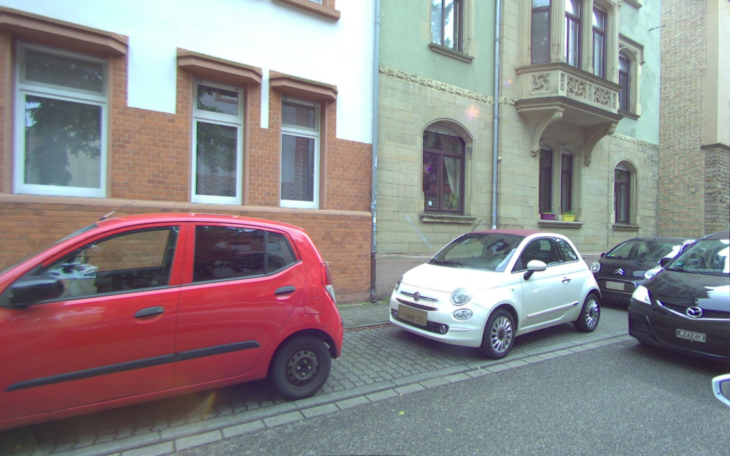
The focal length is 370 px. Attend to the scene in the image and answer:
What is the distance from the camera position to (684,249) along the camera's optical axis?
223 inches

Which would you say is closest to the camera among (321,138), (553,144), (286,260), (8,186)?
(286,260)

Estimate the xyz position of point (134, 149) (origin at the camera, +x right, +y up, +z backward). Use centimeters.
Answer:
(-337, 113, -540)

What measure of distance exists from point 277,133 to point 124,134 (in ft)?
7.39

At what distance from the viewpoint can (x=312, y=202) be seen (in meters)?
7.13

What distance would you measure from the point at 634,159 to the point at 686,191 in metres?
7.03

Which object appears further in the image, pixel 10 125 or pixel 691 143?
pixel 691 143

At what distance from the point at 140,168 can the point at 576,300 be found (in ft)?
21.8

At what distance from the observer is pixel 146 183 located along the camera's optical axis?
18.0ft

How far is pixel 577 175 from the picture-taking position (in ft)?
35.8

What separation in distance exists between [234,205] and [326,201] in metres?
1.70

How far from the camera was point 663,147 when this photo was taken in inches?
713

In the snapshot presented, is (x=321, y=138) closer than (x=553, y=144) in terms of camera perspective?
Yes

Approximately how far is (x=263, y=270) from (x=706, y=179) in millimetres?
21080

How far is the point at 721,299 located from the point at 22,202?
8.42 metres

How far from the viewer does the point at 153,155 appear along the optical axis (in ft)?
18.2

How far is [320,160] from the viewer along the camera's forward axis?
274 inches

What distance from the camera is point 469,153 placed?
352 inches

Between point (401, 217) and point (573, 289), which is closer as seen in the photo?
point (573, 289)

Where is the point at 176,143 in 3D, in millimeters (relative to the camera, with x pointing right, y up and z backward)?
(-2903, 1279, -5669)

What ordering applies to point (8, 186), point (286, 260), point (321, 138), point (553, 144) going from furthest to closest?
point (553, 144) > point (321, 138) > point (8, 186) > point (286, 260)

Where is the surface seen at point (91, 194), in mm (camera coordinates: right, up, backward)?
(-3964, 497, -5368)

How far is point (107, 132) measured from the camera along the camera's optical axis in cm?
524
